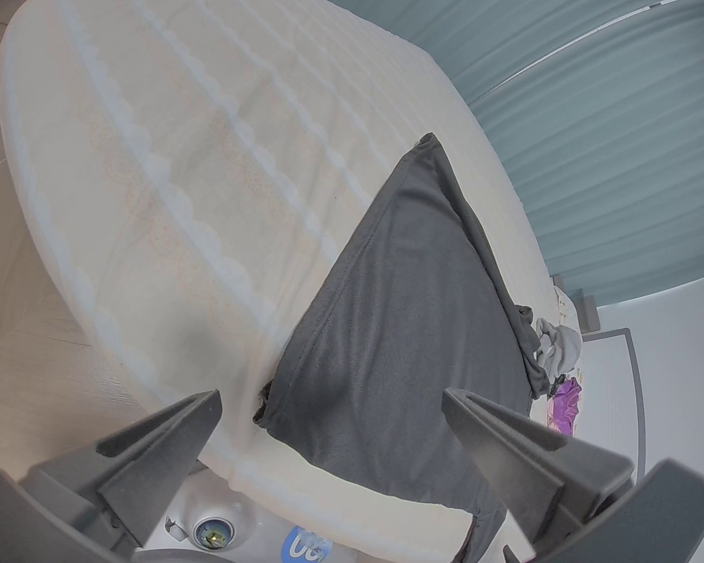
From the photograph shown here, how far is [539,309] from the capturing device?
0.721 metres

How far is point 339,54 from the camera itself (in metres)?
0.294

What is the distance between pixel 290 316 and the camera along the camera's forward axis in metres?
0.154

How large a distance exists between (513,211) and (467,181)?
1.582 ft

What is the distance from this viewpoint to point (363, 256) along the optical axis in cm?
20.2

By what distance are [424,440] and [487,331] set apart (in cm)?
21.2

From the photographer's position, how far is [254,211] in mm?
153

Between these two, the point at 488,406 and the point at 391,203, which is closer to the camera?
the point at 488,406

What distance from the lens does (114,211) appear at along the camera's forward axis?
0.095 m

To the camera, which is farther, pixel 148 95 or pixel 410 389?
pixel 410 389

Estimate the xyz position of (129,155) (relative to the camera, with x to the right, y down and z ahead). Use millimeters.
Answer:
(-135, -77, 102)

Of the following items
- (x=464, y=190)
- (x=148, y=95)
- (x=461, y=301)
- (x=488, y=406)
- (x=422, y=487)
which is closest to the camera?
(x=488, y=406)

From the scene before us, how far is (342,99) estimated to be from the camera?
25.5 cm

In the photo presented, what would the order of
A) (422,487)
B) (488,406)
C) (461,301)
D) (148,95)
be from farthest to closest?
1. (461,301)
2. (422,487)
3. (148,95)
4. (488,406)

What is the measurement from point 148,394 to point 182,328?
43 millimetres

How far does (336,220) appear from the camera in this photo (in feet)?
0.660

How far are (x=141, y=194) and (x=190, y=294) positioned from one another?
0.068 m

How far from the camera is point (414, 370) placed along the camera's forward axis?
0.709 ft

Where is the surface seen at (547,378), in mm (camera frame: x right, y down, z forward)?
(468, 230, 467)

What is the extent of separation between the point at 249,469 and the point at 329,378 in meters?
0.078

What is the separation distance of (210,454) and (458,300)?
0.985ft

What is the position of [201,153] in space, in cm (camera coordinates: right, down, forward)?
(-10.0, -8.7, 13.4)
